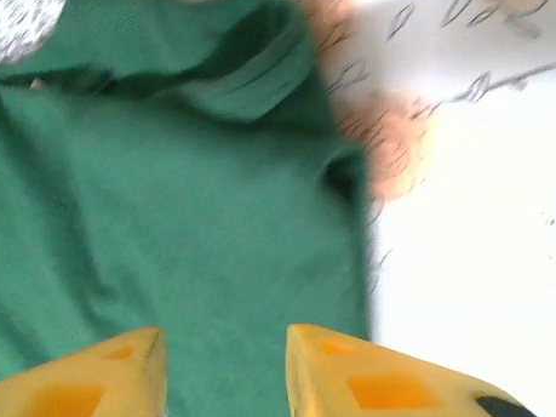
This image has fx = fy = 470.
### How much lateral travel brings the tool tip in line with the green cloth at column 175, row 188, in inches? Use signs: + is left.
0.6

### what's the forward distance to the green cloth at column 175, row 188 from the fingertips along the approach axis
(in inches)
2.2

